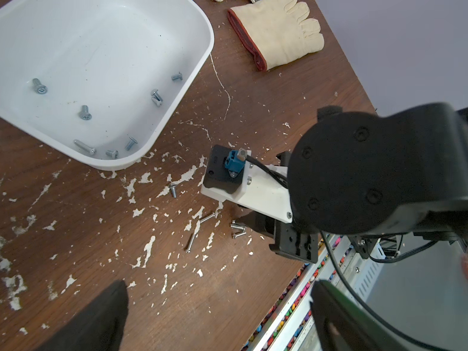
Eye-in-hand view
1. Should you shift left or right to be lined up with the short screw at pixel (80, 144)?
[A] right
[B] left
[B] left
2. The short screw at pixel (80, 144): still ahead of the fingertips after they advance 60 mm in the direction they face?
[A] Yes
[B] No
[A] Yes
